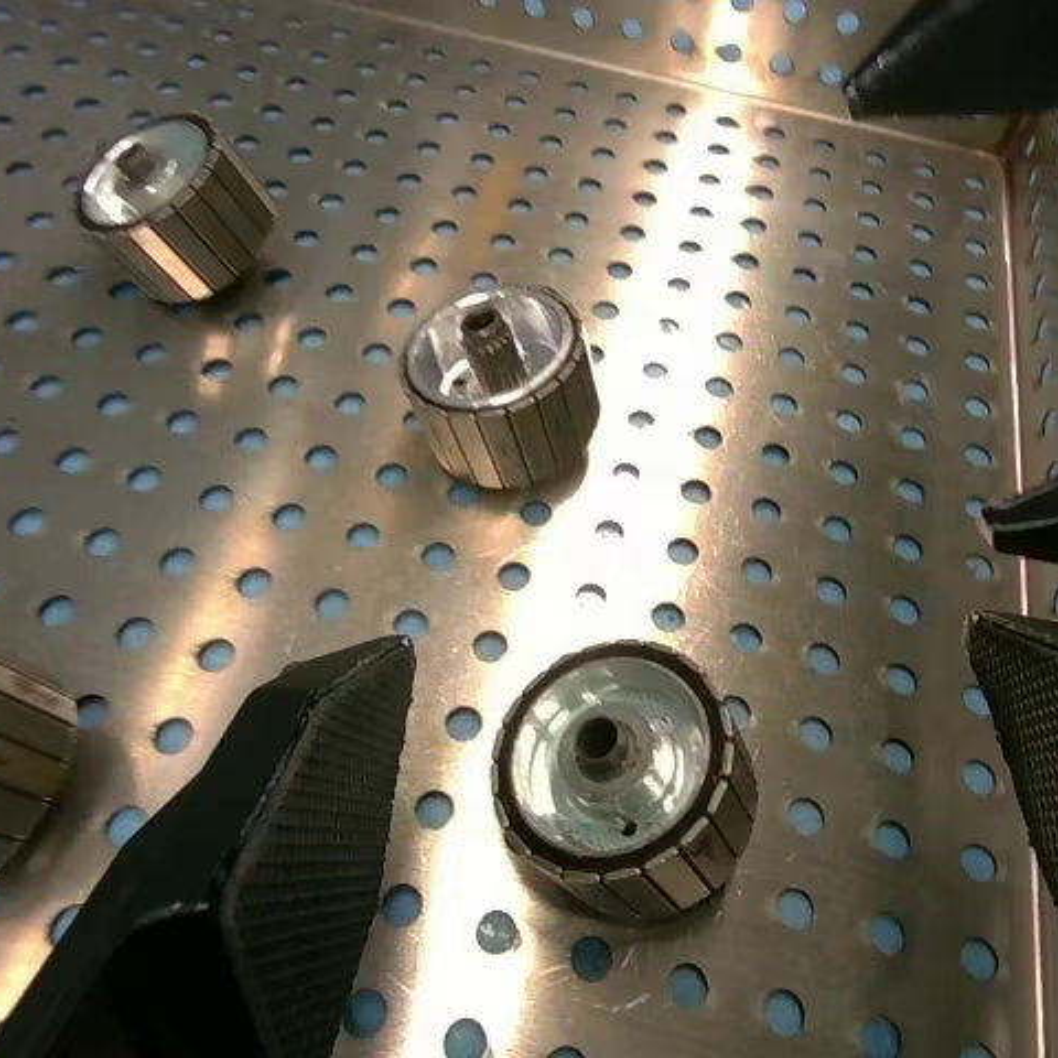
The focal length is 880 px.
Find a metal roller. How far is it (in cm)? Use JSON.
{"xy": [173, 199], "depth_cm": 18.4}
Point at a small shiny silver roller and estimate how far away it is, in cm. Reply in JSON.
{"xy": [497, 369], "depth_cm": 16.1}
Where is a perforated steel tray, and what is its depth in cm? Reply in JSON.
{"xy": [858, 325], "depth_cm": 21.8}
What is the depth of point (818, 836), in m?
0.146
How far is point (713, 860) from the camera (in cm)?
12.3
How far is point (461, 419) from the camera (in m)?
0.163
